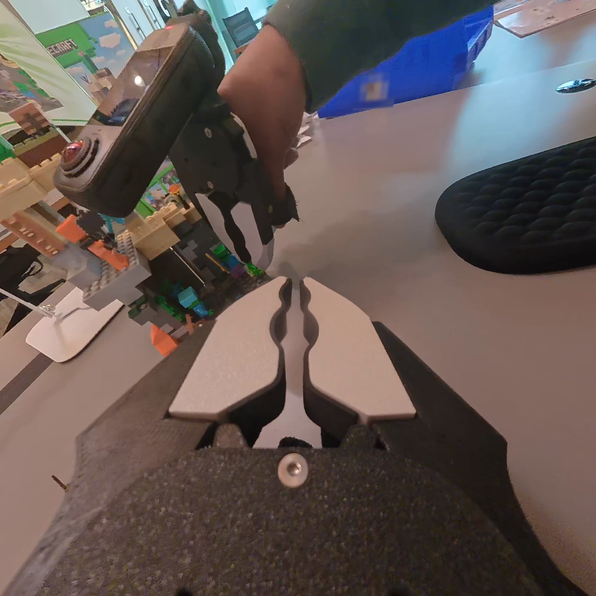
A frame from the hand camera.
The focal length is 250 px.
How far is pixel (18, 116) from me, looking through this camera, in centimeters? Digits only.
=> 14.1
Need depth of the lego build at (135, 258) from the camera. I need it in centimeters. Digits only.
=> 19.7
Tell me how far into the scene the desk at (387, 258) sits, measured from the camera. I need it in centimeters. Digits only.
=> 24.2
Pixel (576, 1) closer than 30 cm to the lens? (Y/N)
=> N
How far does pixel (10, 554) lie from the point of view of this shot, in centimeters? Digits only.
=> 18.6
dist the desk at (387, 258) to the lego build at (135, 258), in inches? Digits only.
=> 8.6
